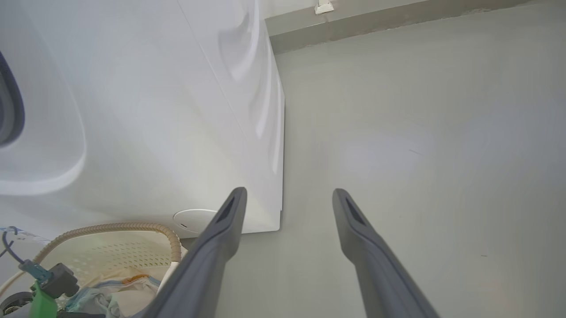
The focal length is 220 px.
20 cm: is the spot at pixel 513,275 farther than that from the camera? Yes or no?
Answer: yes
